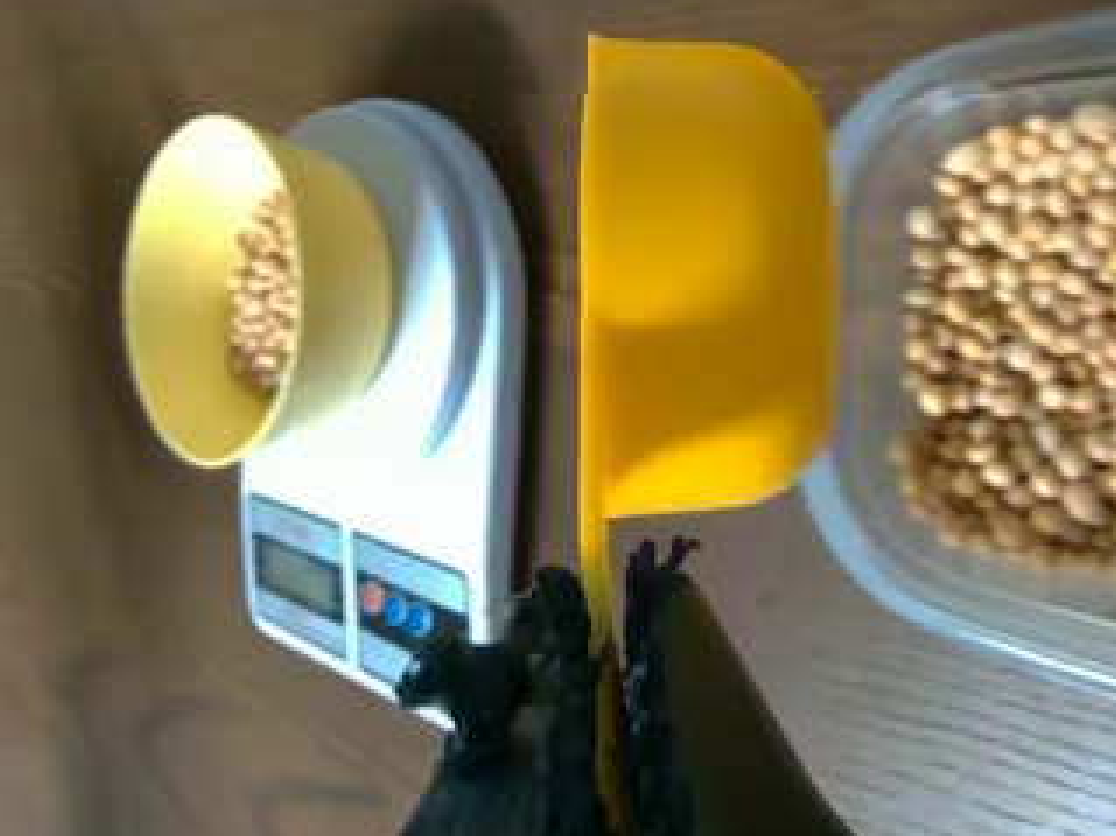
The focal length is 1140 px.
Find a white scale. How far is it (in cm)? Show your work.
Pixel: (383, 487)
Edge pixels: (368, 686), (399, 103)
Apparent size = sqrt((399 - 368)^2 + (686 - 103)^2) = 584 px
Real size: about 21.9 cm
Distance from the camera = focal length * real size / apparent size = 1140 * 21.9 / 584 = 42.8 cm
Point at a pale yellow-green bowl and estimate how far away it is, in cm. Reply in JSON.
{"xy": [218, 166], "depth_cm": 41.1}
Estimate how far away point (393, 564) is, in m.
0.412
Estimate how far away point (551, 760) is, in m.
0.069
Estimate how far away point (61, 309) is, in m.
0.665
